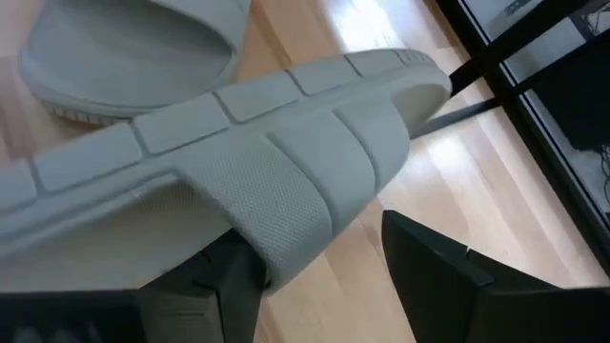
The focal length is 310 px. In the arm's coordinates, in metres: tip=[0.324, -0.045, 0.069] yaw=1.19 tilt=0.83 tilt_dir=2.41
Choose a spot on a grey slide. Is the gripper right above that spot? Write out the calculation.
Grey slide: pixel (121, 57)
Where the gripper would land: (268, 254)
Offset right in the picture ≈ -0.097 m
Offset up in the picture ≈ 0.100 m
Picture right, in the arm's axes = (cos(yaw), sin(yaw)) = (cos(1.19), sin(1.19)) = (0.372, 0.928)
Picture up, in the arm's axes = (-sin(yaw), cos(yaw)) = (-0.928, 0.372)
Move = offset right · picture right + offset up · picture up = -0.097 · (0.372, 0.928) + 0.100 · (-0.928, 0.372) = (-0.129, -0.053) m
Target = tip + move = (0.324, -0.045) + (-0.129, -0.053) = (0.195, -0.098) m
Length of the move = √((-0.129)² + (-0.053)²) = 0.139 m
Lined up (within 0.02 m)? 0.139 ≥ 0.02, so no
